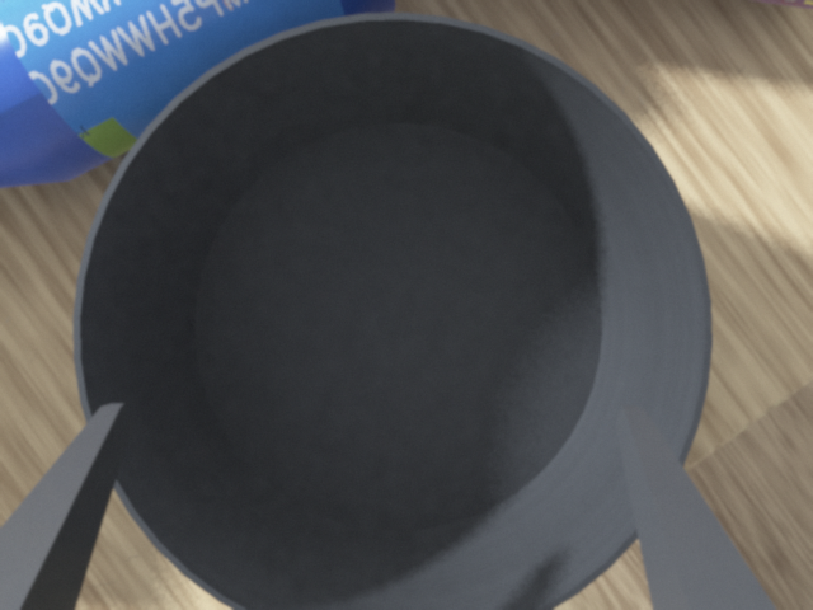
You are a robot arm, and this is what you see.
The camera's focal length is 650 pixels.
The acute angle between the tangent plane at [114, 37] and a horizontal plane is 25 deg.
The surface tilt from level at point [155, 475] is 87 deg.
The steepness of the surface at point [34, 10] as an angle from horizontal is 9 deg.
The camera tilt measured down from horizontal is 89 deg.
